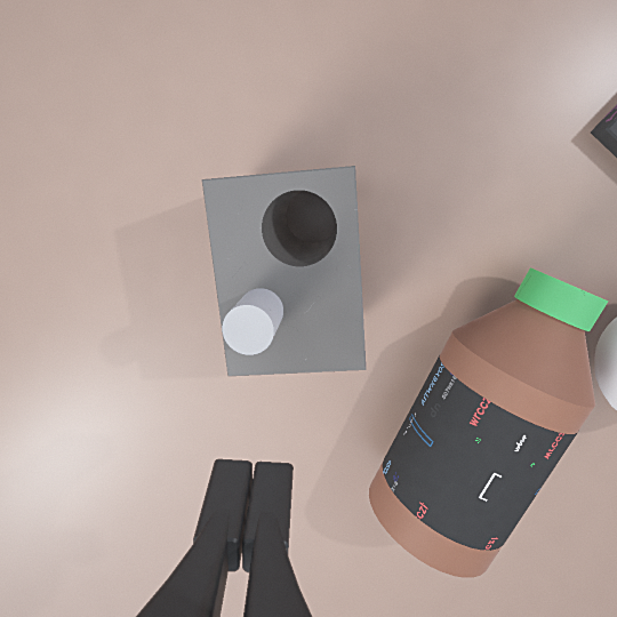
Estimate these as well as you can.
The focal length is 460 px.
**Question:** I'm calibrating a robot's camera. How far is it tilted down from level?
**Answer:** 75 degrees

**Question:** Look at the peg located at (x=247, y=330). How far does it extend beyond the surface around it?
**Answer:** 0.02 m

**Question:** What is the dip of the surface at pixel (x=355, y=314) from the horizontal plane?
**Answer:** 1 degree

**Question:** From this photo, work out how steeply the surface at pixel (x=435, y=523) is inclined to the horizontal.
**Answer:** 22 degrees

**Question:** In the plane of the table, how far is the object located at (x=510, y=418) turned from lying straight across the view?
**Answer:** 67 degrees

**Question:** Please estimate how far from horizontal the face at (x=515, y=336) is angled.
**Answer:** 54 degrees

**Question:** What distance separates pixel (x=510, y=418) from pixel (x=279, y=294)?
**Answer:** 0.09 m

